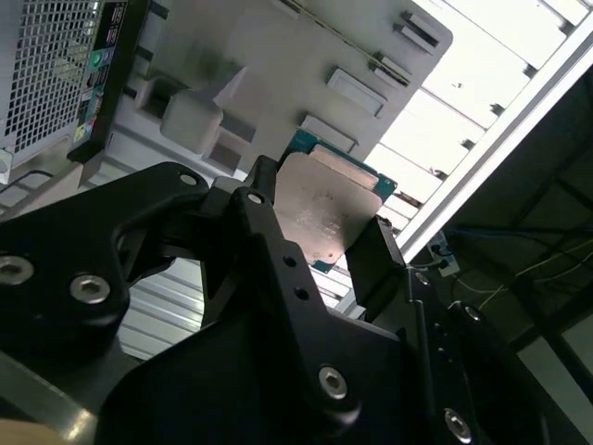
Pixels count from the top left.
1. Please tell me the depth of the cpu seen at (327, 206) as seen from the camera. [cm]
The camera is 14.3 centimetres from the cpu seen at (327, 206).
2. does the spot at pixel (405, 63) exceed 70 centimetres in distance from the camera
no
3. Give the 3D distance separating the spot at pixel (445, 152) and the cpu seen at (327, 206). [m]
About 0.274 metres, straight-line.
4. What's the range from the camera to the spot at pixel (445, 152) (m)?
0.370 metres, roughly.
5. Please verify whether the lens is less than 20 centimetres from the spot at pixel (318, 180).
yes
